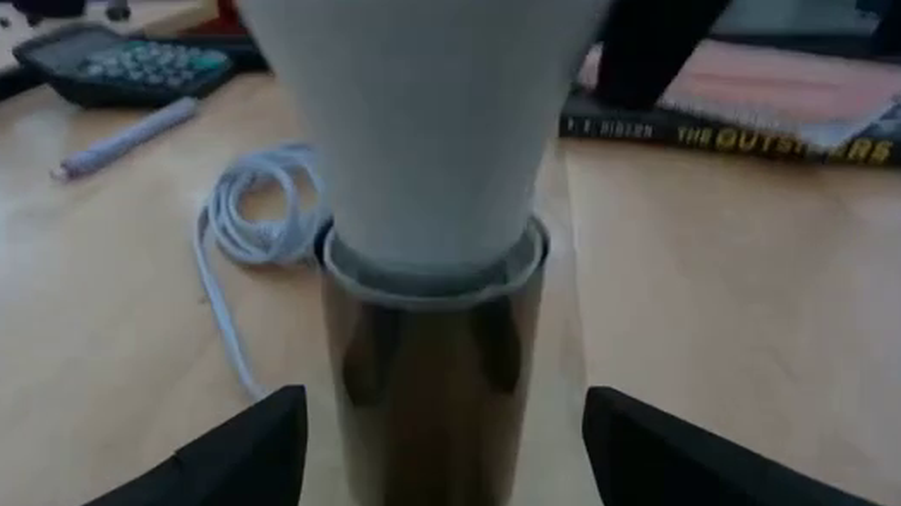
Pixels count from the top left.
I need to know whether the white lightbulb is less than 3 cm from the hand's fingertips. no
